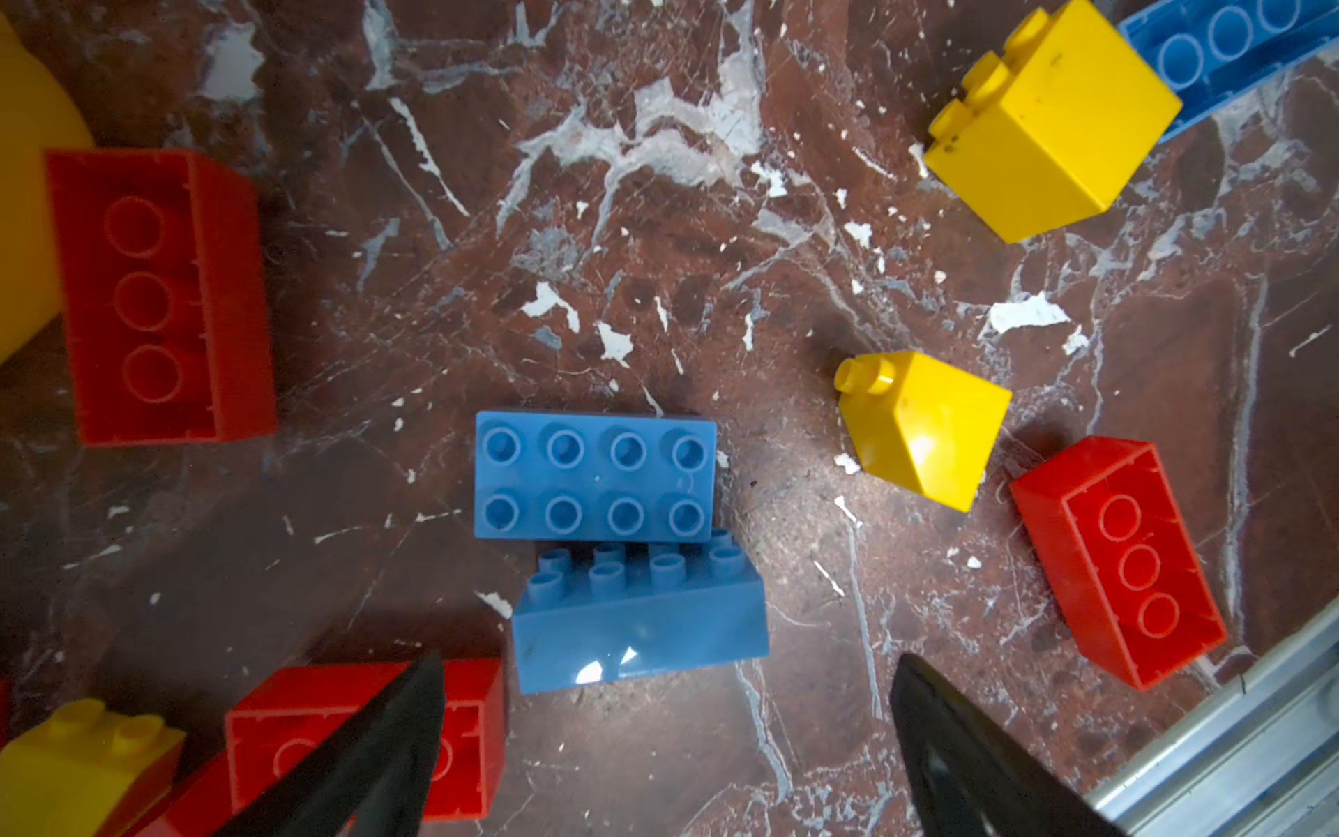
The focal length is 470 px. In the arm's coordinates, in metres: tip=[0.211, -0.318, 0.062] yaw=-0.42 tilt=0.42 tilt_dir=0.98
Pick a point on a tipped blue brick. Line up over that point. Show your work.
Tipped blue brick: at (637, 623)
Where the gripper would land: (655, 628)
Offset right in the picture ≈ -0.005 m
Offset up in the picture ≈ 0.001 m
Picture right, in the arm's axes = (cos(yaw), sin(yaw)) = (cos(-0.42), sin(-0.42)) = (0.913, -0.408)
Picture up, in the arm's axes = (-sin(yaw), cos(yaw)) = (0.408, 0.913)
Move = offset right × picture right + offset up × picture up = -0.005 × (0.913, -0.408) + 0.001 × (0.408, 0.913) = (-0.004, 0.003) m
Goal = tip + move = (0.211, -0.318) + (-0.004, 0.003) = (0.207, -0.315) m
Length of the move = √((-0.004)² + 0.003²) = 0.005 m
Lined up to begin with (within 0.02 m)? 0.005 < 0.02, so yes
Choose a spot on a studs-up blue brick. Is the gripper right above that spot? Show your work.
Studs-up blue brick: at (593, 475)
Where the gripper would land: (655, 628)
Offset right in the picture ≈ -0.015 m
Offset up in the picture ≈ 0.035 m
Picture right, in the arm's axes = (cos(yaw), sin(yaw)) = (cos(-0.42), sin(-0.42)) = (0.913, -0.408)
Picture up, in the arm's axes = (-sin(yaw), cos(yaw)) = (0.408, 0.913)
Move = offset right × picture right + offset up × picture up = -0.015 × (0.913, -0.408) + 0.035 × (0.408, 0.913) = (0.001, 0.038) m
Goal = tip + move = (0.211, -0.318) + (0.001, 0.038) = (0.212, -0.280) m
Length of the move = √(0.001² + 0.038²) = 0.038 m
Lined up (within 0.02 m)? 0.038 ≥ 0.02, so no
